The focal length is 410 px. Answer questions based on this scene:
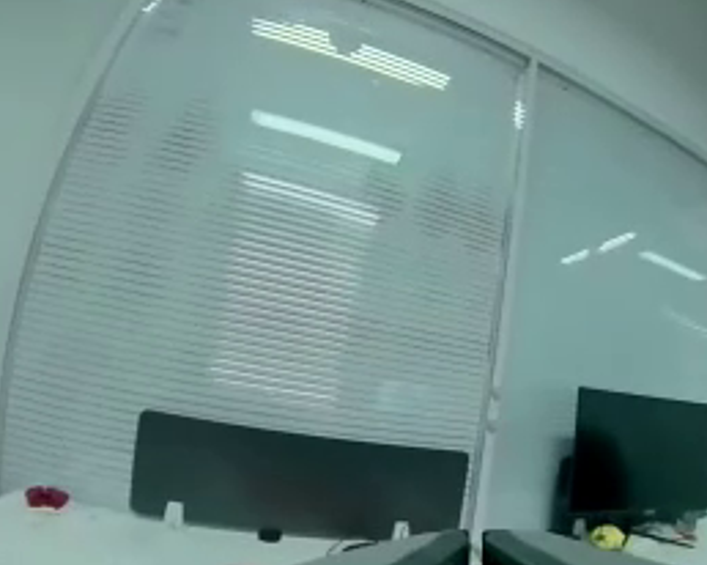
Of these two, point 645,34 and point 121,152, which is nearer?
point 121,152

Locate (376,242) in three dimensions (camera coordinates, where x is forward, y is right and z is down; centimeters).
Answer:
(108.0, 5.8, -10.3)

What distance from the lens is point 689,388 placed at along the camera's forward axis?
1.17 meters

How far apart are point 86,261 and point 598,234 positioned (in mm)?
1466

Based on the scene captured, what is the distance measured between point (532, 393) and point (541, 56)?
3.872 ft

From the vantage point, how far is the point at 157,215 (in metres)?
1.00

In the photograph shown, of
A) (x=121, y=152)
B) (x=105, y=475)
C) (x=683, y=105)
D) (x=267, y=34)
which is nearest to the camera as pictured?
(x=105, y=475)

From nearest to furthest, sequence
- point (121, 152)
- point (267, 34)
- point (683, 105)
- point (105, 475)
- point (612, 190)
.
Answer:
point (105, 475) < point (121, 152) < point (267, 34) < point (612, 190) < point (683, 105)

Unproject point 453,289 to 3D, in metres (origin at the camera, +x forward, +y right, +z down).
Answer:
(1.091, 0.266, 0.016)

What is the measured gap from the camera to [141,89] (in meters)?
1.05

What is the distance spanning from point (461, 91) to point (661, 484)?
53.42 inches

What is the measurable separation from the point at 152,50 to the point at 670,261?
1828 mm

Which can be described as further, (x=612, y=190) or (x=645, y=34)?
(x=645, y=34)

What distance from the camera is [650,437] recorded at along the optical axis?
0.92 m

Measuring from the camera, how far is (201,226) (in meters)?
1.01

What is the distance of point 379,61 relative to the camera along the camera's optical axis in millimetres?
1196

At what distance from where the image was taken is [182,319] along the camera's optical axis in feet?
3.16

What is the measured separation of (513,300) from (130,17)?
53.05 inches

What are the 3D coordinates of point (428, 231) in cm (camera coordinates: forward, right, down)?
(111.3, 20.0, -14.0)

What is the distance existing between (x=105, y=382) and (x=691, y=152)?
7.255 ft

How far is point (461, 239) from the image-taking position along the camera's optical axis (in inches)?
44.35

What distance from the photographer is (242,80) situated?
1107 millimetres

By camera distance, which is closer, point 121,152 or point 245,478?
point 245,478
